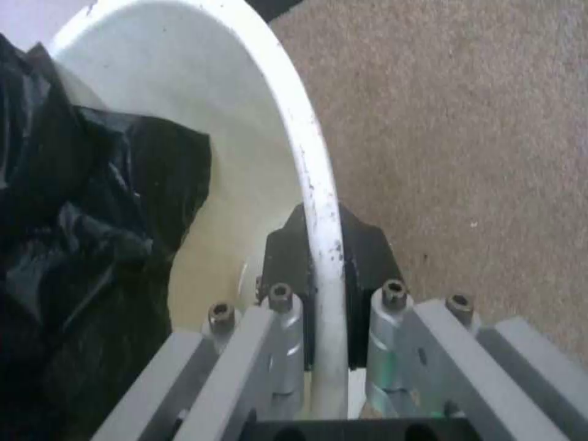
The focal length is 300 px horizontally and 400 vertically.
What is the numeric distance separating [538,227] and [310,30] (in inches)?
12.82

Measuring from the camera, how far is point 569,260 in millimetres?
280

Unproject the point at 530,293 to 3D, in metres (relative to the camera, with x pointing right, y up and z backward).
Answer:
(0.230, -0.053, -0.287)

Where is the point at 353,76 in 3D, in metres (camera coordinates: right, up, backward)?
(0.075, 0.138, -0.379)

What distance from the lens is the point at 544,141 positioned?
29.7 cm

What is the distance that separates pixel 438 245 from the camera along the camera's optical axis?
31.9 cm

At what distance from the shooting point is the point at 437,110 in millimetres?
334

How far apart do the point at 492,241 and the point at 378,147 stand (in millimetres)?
140

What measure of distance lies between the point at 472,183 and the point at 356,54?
18.5 centimetres

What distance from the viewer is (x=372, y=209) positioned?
346 millimetres

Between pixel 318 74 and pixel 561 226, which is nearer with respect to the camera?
pixel 561 226

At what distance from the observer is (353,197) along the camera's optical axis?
356mm

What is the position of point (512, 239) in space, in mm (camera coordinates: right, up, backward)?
(219, -14, -296)

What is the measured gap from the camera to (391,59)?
1.193 ft

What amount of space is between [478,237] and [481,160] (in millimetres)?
62

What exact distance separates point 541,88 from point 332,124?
0.221m

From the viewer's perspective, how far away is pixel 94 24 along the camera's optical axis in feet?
0.498

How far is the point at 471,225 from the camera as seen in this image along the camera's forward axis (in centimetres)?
31.0

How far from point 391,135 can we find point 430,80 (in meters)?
0.064
